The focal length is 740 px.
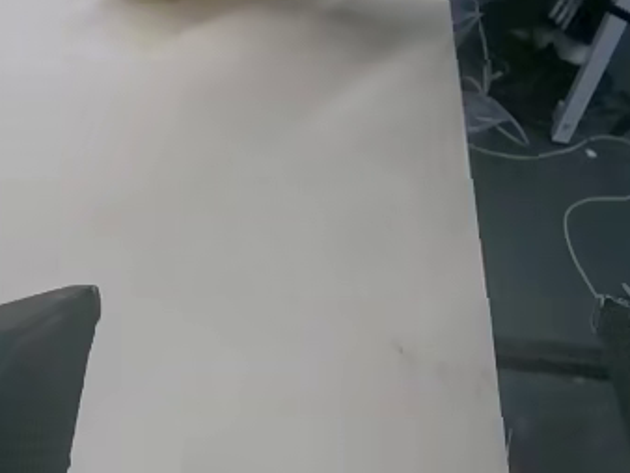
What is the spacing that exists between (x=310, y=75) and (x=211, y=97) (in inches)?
1.98

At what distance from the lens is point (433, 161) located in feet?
1.057

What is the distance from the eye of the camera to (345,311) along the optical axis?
10.14 inches

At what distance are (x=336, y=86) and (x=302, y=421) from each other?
182mm

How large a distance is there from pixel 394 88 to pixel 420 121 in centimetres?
2.6

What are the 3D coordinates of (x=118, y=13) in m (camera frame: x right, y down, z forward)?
(-0.101, -0.114, 0.380)

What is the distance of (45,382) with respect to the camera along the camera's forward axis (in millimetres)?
80

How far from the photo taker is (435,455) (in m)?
0.220

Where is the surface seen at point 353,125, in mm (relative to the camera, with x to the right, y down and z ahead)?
(17, -50, 334)

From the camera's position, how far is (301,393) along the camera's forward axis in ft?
0.759

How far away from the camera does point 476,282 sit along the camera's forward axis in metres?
0.273

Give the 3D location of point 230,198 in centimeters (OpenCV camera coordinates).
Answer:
(-3.4, -1.5, 29.5)

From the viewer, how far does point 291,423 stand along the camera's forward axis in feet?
0.732

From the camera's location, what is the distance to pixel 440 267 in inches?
10.90

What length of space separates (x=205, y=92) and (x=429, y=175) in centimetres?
11.0

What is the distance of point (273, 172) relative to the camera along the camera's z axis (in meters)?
0.308

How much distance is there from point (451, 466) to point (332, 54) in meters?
0.223

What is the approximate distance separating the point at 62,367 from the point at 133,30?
0.315 metres
